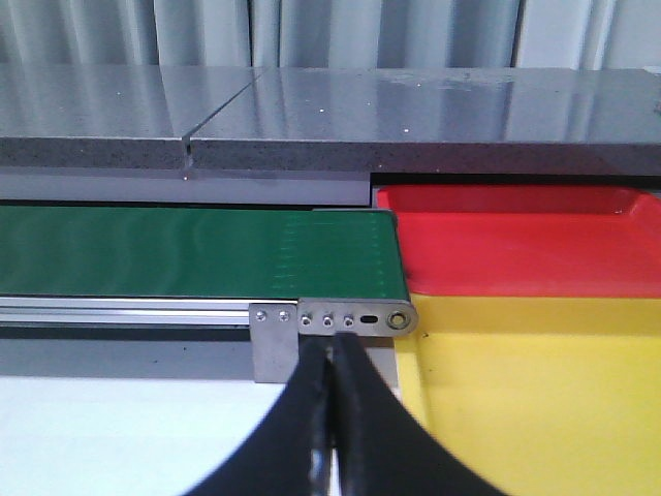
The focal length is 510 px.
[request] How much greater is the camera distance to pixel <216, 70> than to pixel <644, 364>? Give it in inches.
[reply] Approx. 27.9 inches.
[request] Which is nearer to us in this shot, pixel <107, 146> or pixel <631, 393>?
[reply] Pixel <631, 393>.
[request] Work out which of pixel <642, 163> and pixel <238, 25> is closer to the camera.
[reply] Pixel <642, 163>.
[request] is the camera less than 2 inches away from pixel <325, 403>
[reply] No.
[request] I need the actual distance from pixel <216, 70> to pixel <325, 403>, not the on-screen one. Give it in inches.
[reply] Approx. 43.3 inches.
